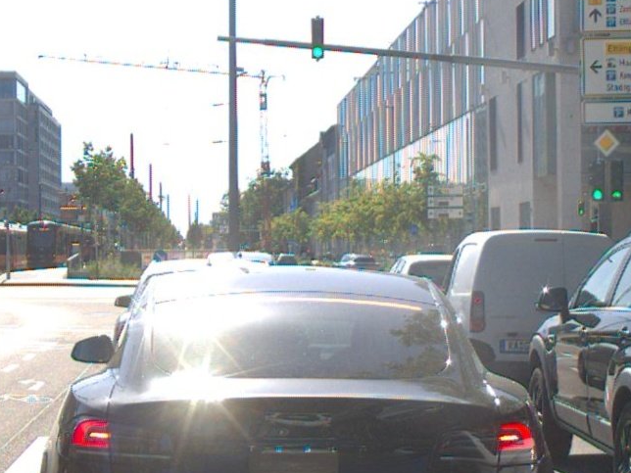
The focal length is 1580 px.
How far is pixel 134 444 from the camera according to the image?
538cm

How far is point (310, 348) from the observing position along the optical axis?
27.0 ft

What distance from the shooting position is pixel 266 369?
8.19 meters

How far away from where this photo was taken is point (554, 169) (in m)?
71.4

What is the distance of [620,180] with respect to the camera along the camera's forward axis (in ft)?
235

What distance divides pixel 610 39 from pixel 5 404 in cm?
2077

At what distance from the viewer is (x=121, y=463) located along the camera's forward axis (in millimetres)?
5335

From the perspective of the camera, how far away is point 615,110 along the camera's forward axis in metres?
33.3

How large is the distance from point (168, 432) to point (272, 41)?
28.2 meters

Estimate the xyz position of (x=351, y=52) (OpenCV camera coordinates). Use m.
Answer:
(0.75, -3.67, 33.25)

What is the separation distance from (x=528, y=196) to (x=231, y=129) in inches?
606

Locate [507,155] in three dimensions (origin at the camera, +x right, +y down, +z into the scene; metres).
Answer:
(9.66, -3.90, 80.18)

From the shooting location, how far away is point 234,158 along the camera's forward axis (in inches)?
2695

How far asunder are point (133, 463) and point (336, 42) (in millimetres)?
28398

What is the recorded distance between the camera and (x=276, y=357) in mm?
8151

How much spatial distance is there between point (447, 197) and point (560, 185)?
12157mm

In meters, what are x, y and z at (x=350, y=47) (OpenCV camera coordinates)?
(0.73, -3.78, 33.22)
